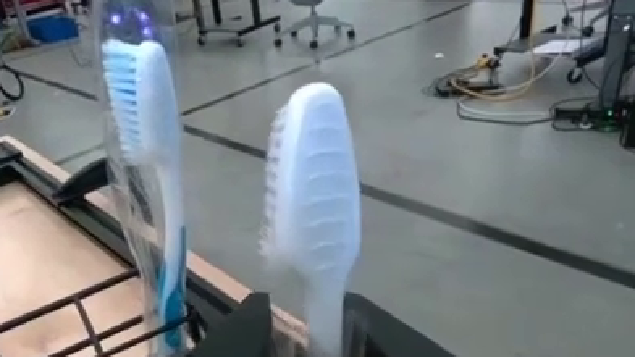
lens-to-blue-bristled wrapped toothbrush seen at (144, 159) distance ... 0.14 m.
depth order the white wrapped toothbrush seen at (309, 175) vs the point at (474, 204) - farther ... The point at (474, 204).
the point at (561, 7) rearward offset from the point at (480, 209) ... 2.10 m.
sensor-to-point at (314, 25) distance ... 4.48 m.
